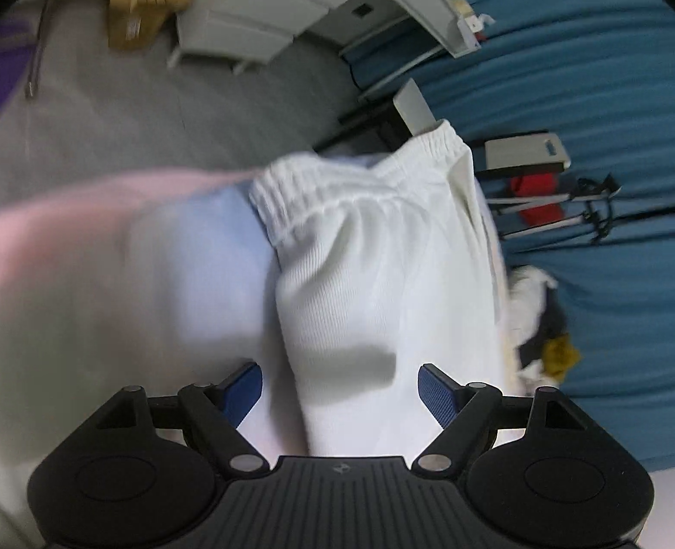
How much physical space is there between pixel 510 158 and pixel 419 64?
86.4 centimetres

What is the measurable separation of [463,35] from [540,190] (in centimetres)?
80.7

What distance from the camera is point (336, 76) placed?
5.290 ft

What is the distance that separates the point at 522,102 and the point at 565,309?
113.1 centimetres

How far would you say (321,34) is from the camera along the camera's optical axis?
1.455 meters

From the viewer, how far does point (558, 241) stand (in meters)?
1.396

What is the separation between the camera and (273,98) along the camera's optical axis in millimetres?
1212

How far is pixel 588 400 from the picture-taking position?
4.697 ft

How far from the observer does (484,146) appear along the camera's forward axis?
53.11 inches

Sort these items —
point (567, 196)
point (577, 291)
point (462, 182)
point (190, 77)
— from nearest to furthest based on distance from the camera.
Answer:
point (462, 182) < point (190, 77) < point (567, 196) < point (577, 291)

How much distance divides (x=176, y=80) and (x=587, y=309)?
84.89 inches

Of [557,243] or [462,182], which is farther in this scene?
[557,243]

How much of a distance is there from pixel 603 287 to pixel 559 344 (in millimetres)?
442

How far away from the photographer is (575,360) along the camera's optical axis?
1277 mm

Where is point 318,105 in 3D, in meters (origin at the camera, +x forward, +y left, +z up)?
(1.431, 0.093, 0.830)

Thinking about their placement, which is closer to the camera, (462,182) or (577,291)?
(462,182)

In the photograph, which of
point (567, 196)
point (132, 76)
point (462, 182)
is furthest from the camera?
point (567, 196)

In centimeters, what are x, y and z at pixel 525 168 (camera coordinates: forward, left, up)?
(106.6, -73.4, 42.6)

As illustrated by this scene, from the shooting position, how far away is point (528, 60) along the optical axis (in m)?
1.186

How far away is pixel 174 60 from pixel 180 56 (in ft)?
0.078

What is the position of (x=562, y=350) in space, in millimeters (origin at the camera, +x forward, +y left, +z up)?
(1242, -1082, -350)

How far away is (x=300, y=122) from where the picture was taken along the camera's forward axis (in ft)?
4.301

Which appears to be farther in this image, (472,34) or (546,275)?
(546,275)
